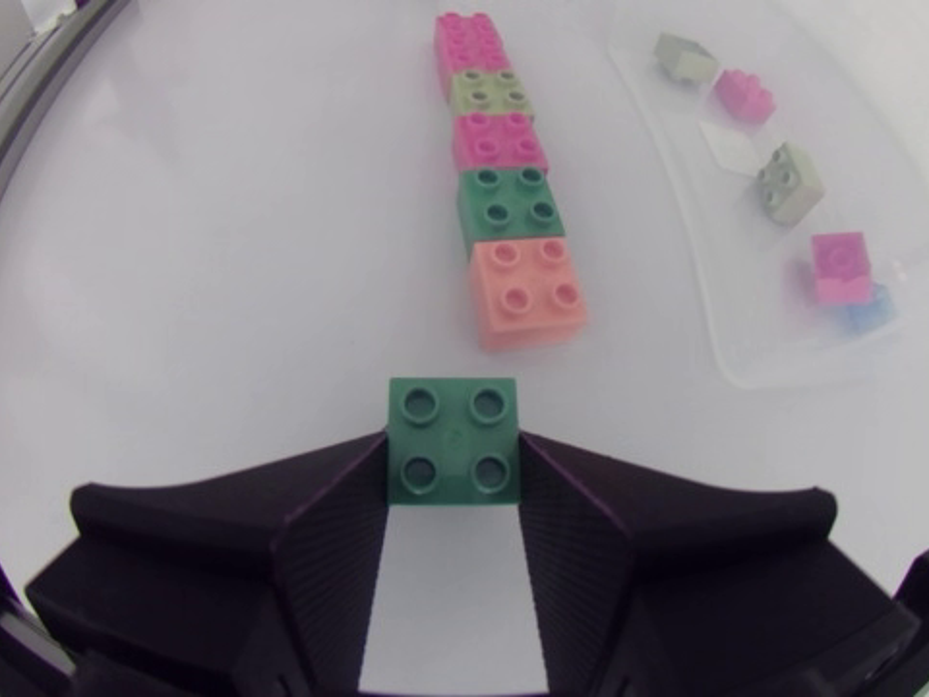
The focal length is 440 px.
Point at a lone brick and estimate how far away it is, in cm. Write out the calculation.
Pixel: (453, 440)
Endpoints: (453, 378), (453, 506)
Span in pixels = 506 − 378 = 128 px
Physical span ≈ 3.0 cm
Distance from the camera = focal length × physical span / span in pixels = 440 × 3.0 / 128 = 10.3 cm
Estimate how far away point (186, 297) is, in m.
0.144
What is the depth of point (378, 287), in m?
0.153
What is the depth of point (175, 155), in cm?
17.2
